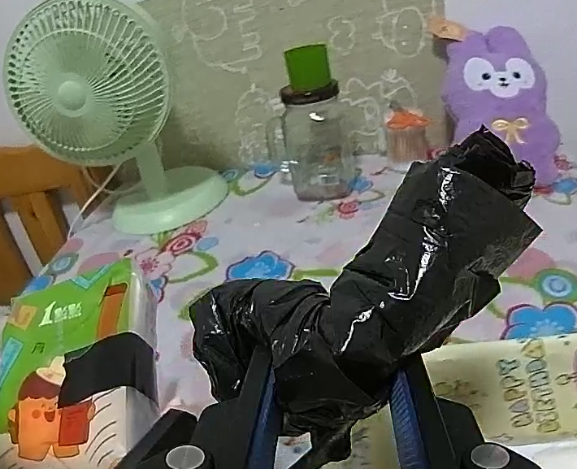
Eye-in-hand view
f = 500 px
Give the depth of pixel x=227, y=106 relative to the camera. 729 millimeters.
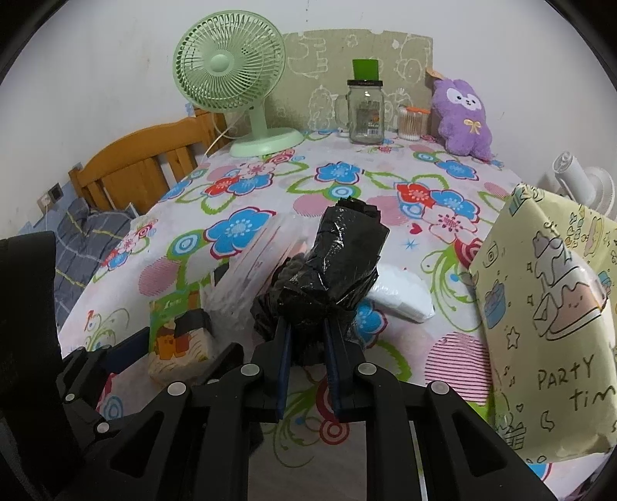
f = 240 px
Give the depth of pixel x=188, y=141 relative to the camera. 572 millimeters.
